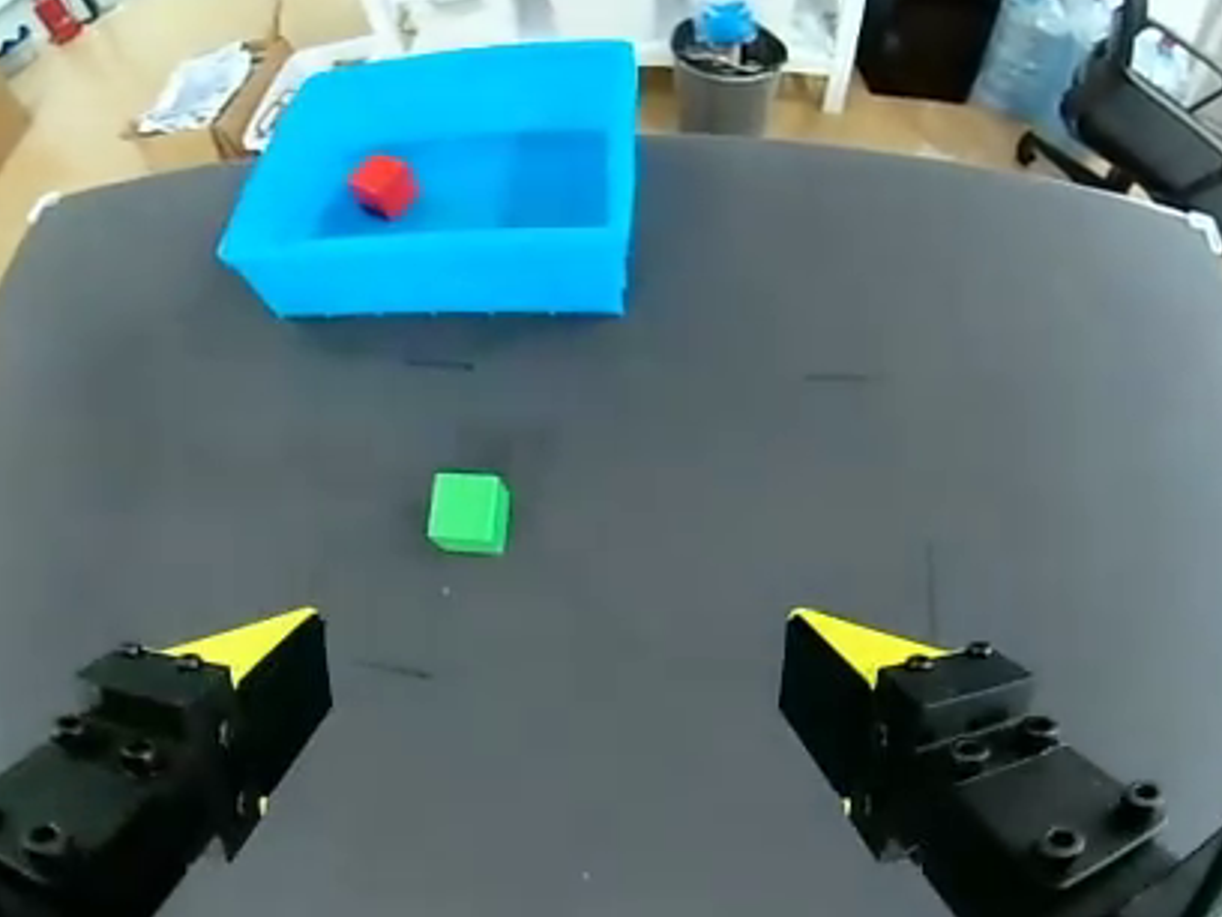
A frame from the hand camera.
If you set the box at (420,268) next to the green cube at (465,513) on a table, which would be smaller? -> The green cube.
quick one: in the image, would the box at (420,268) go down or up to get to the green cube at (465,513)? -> Down.
